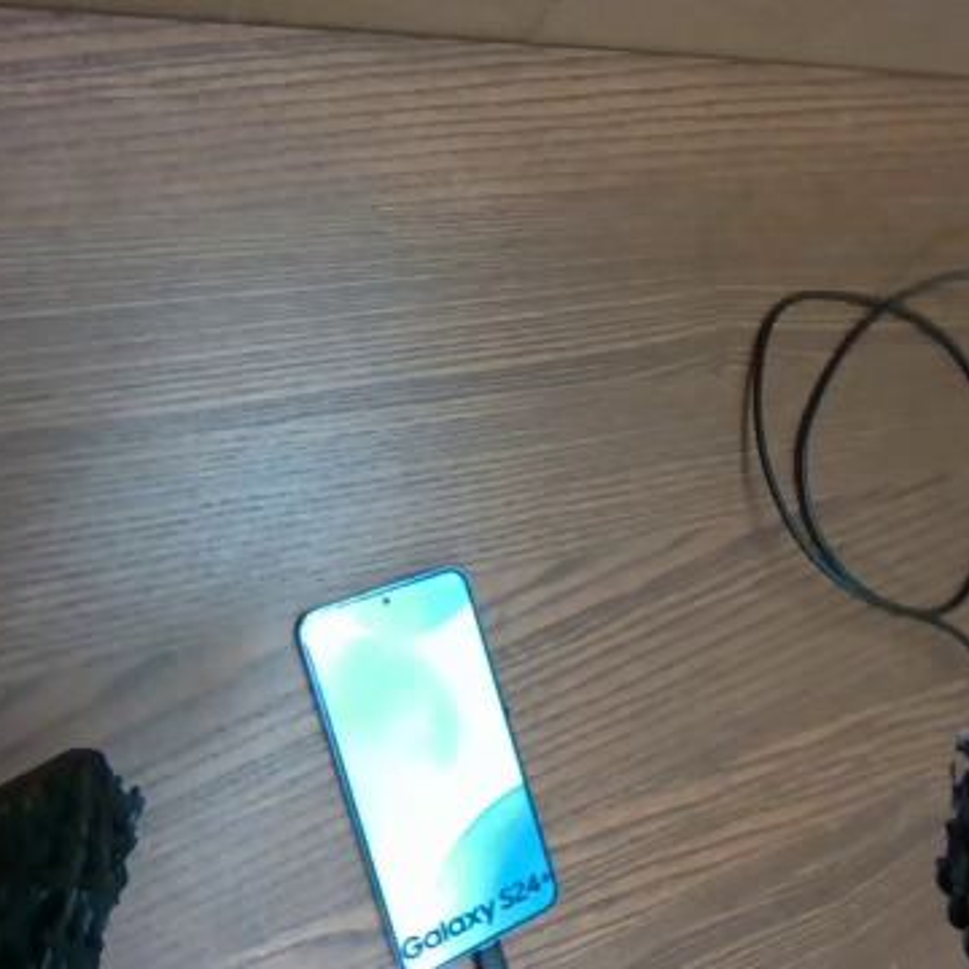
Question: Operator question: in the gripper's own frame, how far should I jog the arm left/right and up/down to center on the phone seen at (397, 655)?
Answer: Go 6.2 centimeters left and 15.3 centimeters down.

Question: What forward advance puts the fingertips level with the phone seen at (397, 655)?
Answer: About 22.8 centimeters, forward only.

